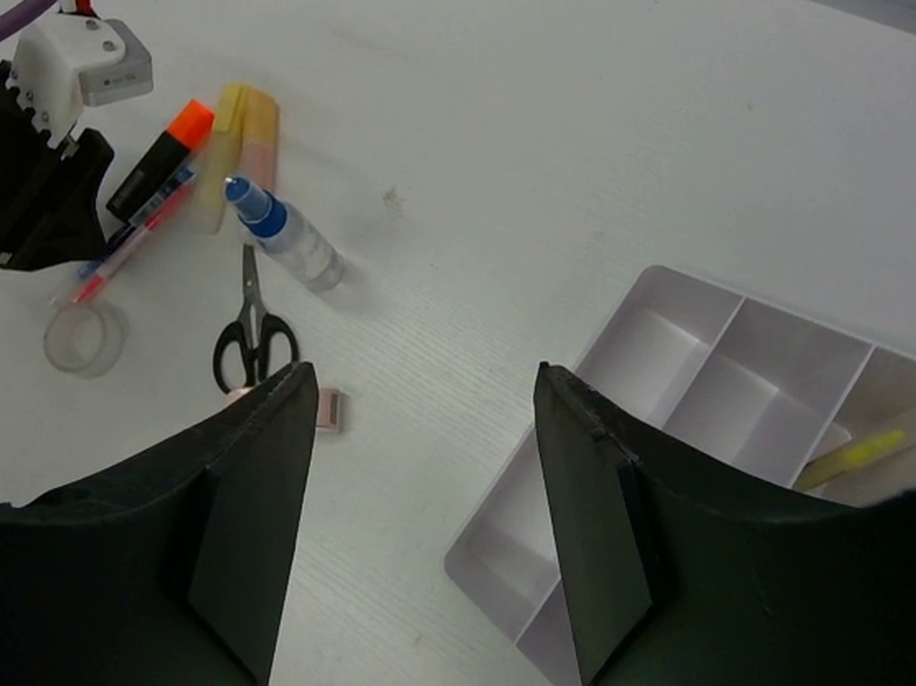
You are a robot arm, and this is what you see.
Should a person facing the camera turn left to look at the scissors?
no
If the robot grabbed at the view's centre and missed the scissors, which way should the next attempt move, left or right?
left
